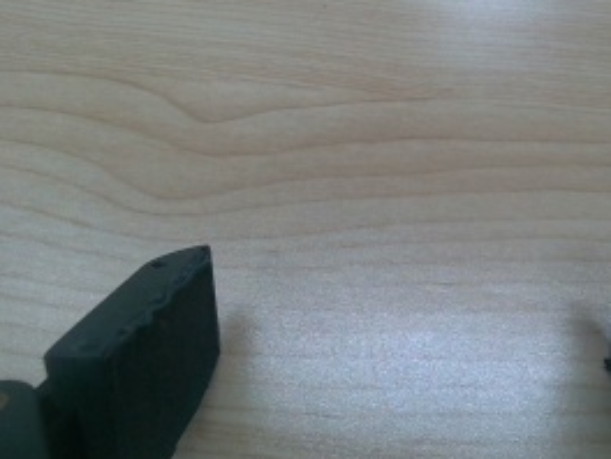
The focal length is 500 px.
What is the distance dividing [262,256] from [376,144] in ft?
0.134

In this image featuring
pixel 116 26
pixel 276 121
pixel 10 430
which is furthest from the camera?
pixel 116 26

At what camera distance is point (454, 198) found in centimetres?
11.7

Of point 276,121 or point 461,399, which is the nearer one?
point 461,399

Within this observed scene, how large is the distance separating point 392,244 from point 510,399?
41mm

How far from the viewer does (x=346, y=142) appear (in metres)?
0.129

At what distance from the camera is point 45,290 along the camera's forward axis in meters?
0.116

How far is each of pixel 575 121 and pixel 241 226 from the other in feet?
0.294

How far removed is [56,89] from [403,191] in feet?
0.329

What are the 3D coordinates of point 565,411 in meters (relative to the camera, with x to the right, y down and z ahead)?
(0.050, 0.035, 0.091)

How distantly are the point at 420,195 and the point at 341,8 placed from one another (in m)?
0.072

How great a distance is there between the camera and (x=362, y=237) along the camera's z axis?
0.115 m

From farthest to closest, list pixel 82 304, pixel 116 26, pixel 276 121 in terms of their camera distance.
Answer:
pixel 116 26 > pixel 276 121 > pixel 82 304

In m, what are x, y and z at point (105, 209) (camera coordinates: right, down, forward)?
(-0.047, -0.005, 0.126)

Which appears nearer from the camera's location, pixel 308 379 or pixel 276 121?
pixel 308 379

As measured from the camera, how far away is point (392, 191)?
0.120 meters

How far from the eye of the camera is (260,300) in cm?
11.0

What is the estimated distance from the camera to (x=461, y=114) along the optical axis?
0.130 m

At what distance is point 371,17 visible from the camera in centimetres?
15.2

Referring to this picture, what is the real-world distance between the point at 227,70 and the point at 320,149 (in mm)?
39

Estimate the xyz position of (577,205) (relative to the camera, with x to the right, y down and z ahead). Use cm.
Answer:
(6.5, -0.6, 11.3)

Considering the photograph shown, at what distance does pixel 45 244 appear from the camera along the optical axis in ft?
0.403

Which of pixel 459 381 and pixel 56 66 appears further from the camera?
pixel 56 66
